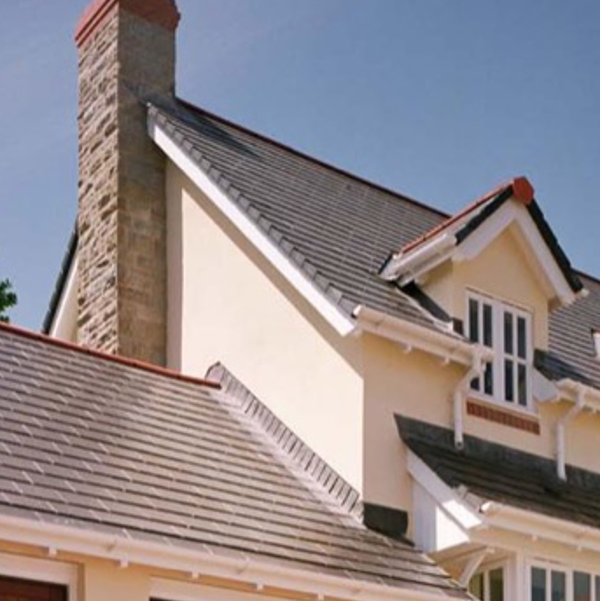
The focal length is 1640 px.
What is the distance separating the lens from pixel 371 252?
21.2 metres

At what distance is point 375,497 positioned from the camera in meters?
18.7

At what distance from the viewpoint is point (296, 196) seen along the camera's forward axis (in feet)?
71.5

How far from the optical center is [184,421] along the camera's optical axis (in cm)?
1867

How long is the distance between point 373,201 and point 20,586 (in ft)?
34.7

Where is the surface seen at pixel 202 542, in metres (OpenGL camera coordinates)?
(-0.93, -2.30, -15.53)

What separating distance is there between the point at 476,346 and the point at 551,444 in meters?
2.25

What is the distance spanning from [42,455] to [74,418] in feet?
4.36

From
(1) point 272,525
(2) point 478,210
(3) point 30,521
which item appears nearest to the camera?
(3) point 30,521

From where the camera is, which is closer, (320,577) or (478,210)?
(320,577)

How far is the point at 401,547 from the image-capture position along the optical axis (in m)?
18.3

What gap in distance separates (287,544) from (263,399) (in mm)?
3788

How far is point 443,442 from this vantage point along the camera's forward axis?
19834 millimetres

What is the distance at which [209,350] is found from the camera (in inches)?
832

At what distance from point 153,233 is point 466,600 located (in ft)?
22.8

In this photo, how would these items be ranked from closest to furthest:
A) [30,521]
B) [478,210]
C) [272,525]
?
1. [30,521]
2. [272,525]
3. [478,210]

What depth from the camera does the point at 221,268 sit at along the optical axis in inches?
826

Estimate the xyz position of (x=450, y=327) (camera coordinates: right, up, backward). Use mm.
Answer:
(1848, -333, -20124)

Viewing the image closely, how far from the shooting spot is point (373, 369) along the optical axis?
19.1 meters

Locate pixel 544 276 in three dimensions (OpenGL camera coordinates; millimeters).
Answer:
(3254, 314, -21761)

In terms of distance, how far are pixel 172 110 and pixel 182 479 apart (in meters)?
6.97

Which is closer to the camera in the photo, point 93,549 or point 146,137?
point 93,549

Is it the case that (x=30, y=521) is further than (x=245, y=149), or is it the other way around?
(x=245, y=149)
